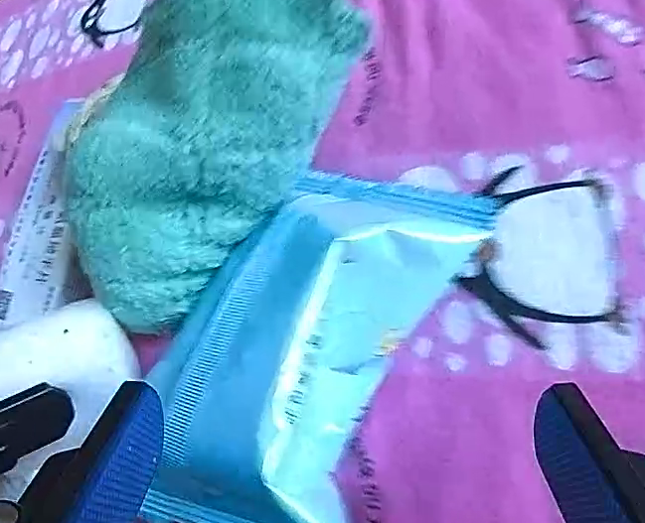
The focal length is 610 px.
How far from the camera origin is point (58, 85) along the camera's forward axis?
286 mm

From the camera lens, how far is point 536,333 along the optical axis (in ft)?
0.51

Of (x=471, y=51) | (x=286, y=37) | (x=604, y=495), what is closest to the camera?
(x=604, y=495)

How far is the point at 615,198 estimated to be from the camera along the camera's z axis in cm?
15.7

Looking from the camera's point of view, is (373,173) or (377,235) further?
(373,173)

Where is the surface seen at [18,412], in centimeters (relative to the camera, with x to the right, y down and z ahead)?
(-8.5, 4.3, 15.4)

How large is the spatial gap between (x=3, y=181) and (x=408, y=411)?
23.7cm

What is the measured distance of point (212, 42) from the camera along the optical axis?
14.5 centimetres

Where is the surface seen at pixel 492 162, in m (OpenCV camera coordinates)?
(0.051, -0.029, 0.177)

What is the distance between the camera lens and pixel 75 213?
0.531 ft

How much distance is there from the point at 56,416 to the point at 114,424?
7.6 centimetres

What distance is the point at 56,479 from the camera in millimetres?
86

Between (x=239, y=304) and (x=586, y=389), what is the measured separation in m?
0.09

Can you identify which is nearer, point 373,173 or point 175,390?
point 175,390

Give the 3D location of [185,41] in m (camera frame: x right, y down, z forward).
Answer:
(-0.036, -0.057, 0.149)

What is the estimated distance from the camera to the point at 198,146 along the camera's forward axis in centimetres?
15.2

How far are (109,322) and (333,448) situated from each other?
0.244 feet

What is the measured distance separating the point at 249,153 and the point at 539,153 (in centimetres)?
8.4

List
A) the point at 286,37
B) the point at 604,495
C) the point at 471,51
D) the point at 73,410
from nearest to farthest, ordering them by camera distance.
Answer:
the point at 604,495 → the point at 286,37 → the point at 73,410 → the point at 471,51

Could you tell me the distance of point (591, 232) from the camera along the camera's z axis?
0.16 meters

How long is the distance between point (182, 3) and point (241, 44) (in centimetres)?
2.2

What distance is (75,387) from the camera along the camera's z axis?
0.17m

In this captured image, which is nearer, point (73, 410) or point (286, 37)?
point (286, 37)
